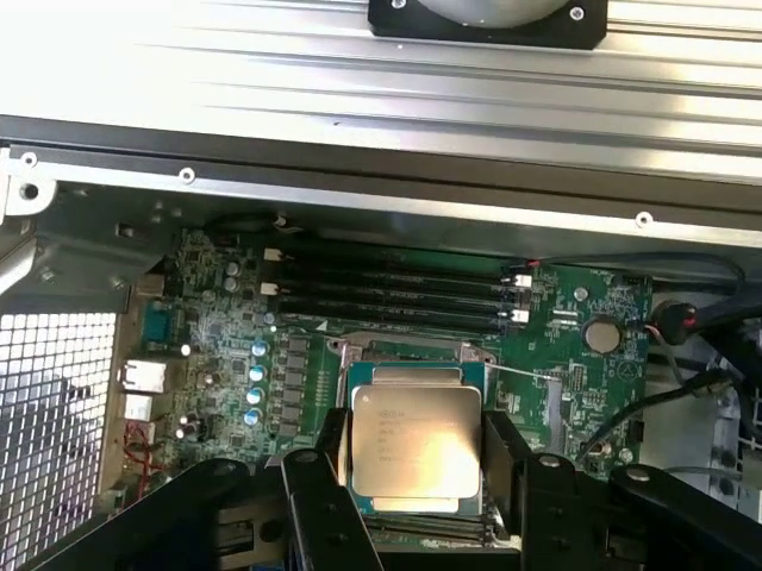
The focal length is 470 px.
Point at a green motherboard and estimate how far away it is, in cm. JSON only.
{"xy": [276, 312], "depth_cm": 29.1}
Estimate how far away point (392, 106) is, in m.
0.321
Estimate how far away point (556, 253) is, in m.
0.262
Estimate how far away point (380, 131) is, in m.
0.319
